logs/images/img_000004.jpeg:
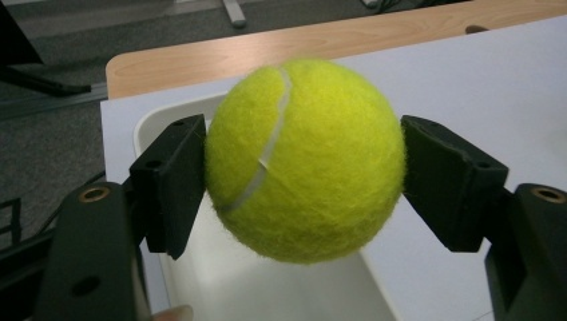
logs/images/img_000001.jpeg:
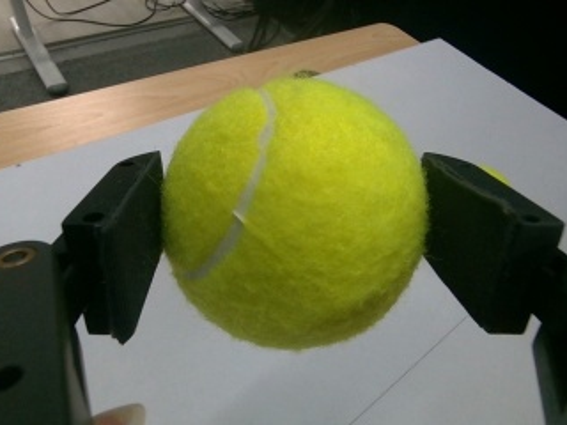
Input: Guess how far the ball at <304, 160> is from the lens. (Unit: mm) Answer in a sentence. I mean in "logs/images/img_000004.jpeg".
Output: The depth is 79 mm.
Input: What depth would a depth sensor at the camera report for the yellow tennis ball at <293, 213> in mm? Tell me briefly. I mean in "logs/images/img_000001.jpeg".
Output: Depth: 80 mm.
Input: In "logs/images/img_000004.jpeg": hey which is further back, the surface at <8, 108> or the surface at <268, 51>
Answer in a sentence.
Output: The surface at <8, 108>, it's more distant.
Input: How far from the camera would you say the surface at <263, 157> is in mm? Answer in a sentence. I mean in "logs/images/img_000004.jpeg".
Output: I'd say 82 mm.
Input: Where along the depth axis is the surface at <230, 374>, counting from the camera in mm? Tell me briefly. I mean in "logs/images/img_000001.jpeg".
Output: Approximately 238 mm.
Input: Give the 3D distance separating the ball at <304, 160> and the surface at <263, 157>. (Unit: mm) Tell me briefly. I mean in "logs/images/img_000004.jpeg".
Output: Roughly 12 mm in a straight line.
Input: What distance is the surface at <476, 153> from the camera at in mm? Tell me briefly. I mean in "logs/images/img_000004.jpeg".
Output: Approximately 80 mm.
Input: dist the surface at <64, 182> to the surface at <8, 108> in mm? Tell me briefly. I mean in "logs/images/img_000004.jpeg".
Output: Looks like 439 mm.
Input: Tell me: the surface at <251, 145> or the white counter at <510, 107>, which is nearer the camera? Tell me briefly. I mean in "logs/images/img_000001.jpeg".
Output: The surface at <251, 145>, by the look of it.
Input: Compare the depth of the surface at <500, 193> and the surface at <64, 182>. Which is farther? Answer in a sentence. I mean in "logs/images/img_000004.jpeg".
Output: The surface at <64, 182> is the more distant one.
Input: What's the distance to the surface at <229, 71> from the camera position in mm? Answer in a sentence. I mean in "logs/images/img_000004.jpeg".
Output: I'd say 376 mm.
